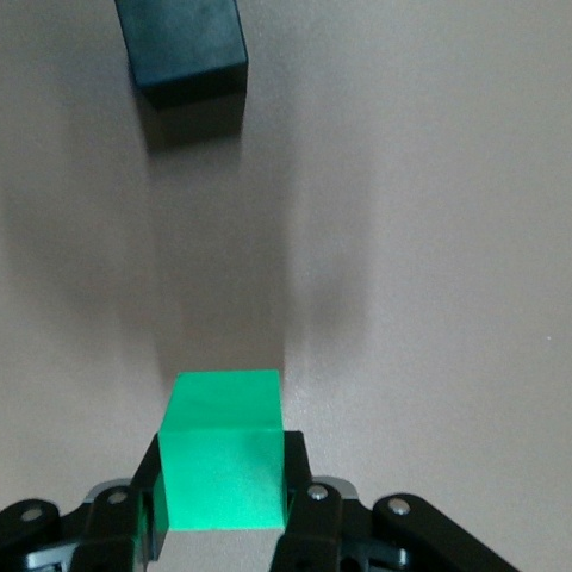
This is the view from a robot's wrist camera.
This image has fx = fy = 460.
What's the real length of the green cube, longest dimension? Say it as you would aloud. Answer: Five centimetres.
Can you estimate how wide the green cube actually is? Say it as you would aloud. Answer: Three centimetres.
Find the depth of the green cube. Say it as you would aloud. Answer: Twelve centimetres.
